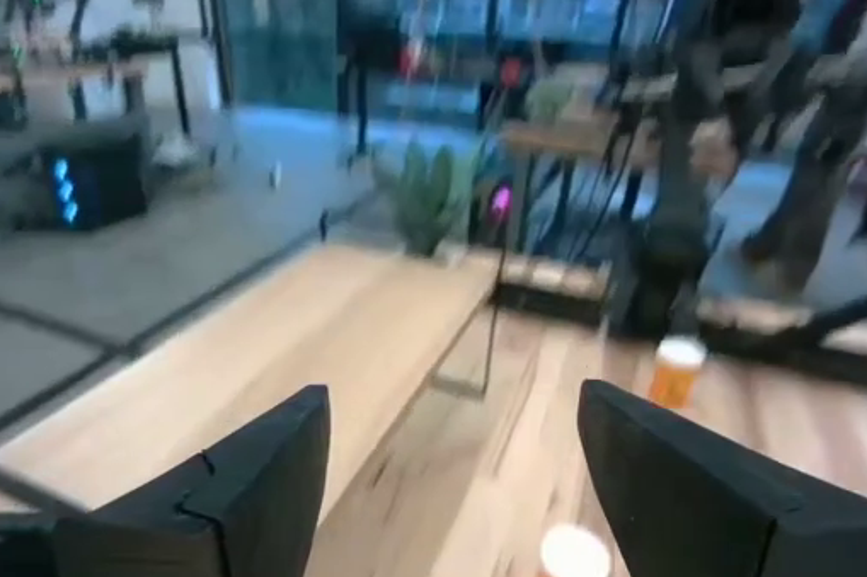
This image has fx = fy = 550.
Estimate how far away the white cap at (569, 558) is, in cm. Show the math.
Real size: about 4.5 cm
Opposite edges: (542, 558), (610, 558)
Size in pixels = 610 - 542 = 68 px
Distance = focal length * real size / size in pixels = 550 * 4.5 / 68 = 36.4 cm
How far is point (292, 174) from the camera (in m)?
4.318
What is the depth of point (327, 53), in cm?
456.1
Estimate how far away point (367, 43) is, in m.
4.308
